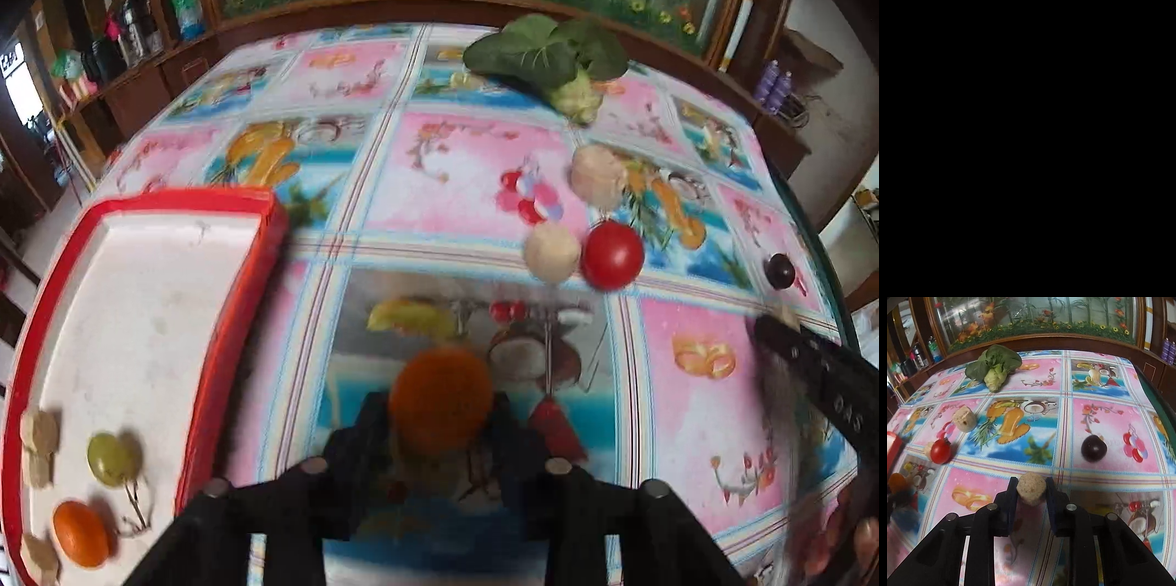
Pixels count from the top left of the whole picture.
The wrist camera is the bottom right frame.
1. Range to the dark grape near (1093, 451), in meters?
0.12 meters
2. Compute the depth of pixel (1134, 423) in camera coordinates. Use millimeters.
162 millimeters
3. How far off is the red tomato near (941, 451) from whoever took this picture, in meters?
0.14 meters
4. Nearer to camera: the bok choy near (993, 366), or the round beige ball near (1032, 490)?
the round beige ball
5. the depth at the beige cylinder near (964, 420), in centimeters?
17 centimeters
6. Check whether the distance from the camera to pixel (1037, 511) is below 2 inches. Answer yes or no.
no
